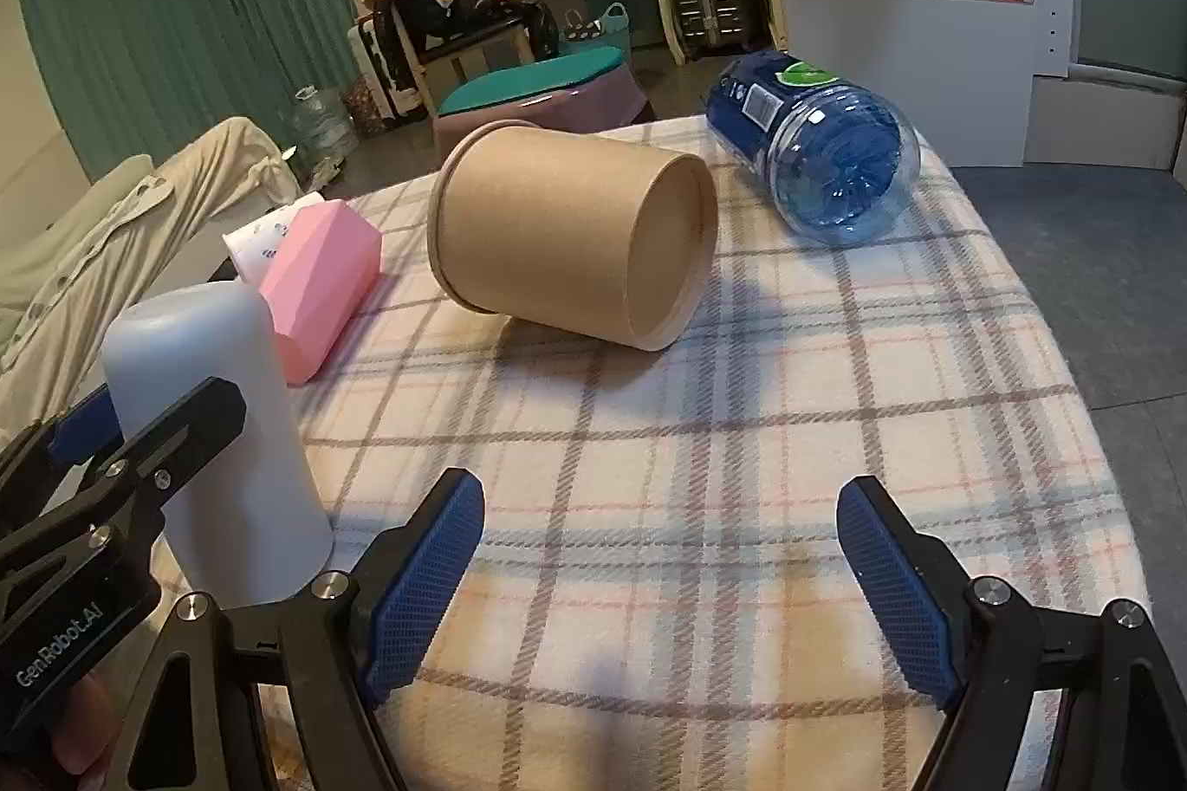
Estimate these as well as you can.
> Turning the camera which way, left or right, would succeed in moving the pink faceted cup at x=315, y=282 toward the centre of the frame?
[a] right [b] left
[b]
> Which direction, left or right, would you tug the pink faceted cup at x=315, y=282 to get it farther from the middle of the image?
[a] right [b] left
[b]
